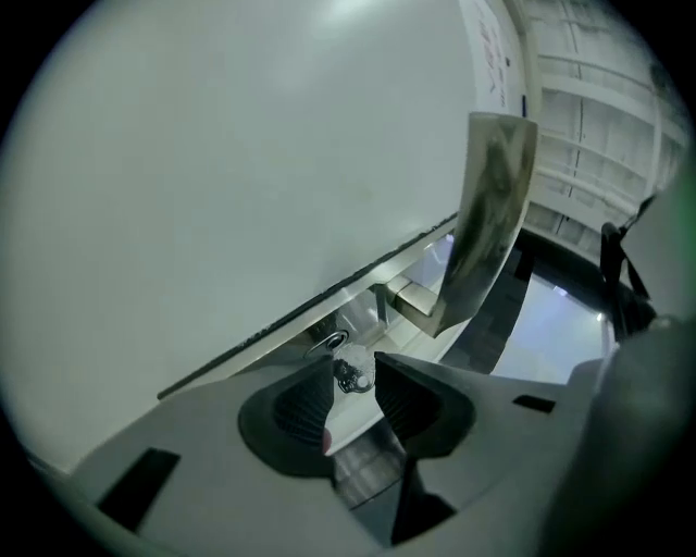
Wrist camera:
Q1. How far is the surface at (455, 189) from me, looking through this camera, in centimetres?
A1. about 14.7 centimetres

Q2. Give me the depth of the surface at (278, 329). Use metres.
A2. about 0.096 metres

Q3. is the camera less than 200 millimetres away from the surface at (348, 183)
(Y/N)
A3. Y

